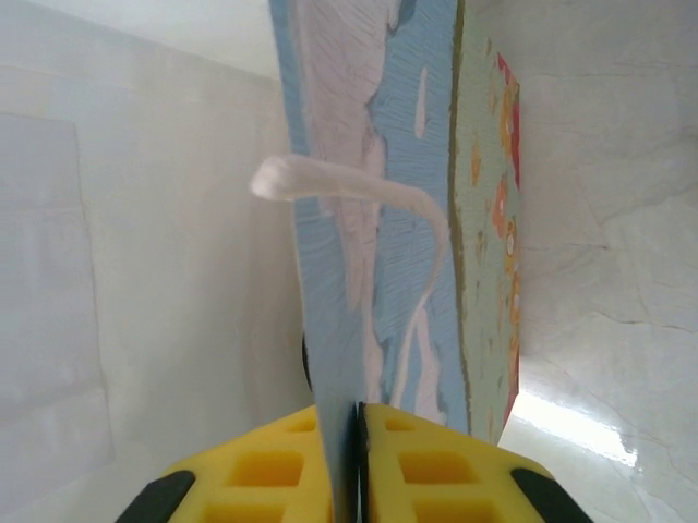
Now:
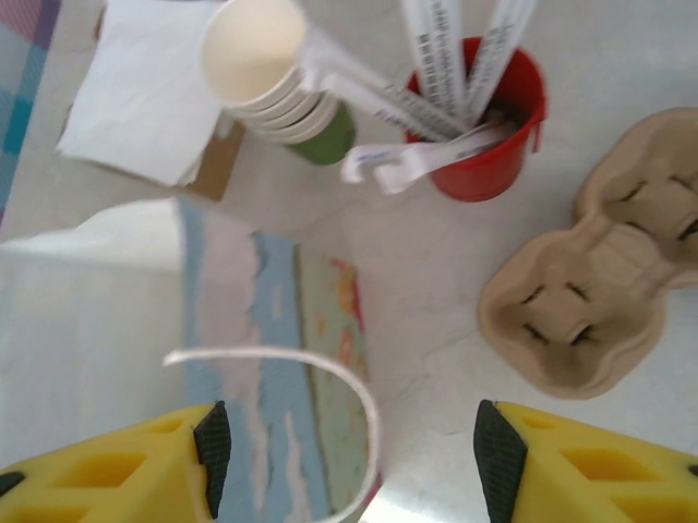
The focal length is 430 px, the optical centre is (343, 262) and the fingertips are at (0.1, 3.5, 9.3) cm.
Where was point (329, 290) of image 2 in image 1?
[491, 110]
